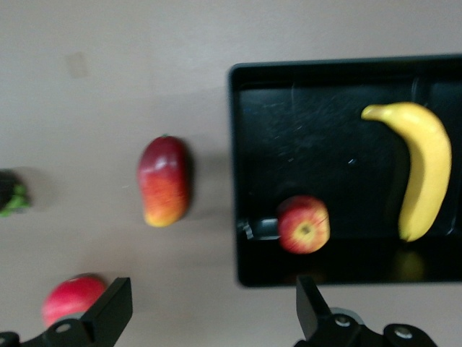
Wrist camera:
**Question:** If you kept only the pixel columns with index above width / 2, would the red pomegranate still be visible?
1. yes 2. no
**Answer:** 2. no

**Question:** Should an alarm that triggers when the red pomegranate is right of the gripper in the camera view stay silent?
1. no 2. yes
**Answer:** 2. yes

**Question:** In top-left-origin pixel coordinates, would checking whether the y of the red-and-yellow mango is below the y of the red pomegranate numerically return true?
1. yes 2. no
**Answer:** 1. yes

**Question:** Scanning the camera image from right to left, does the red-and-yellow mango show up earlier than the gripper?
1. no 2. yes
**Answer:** 1. no

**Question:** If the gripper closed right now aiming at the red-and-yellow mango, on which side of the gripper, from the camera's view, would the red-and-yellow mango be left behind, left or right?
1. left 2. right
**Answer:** 1. left

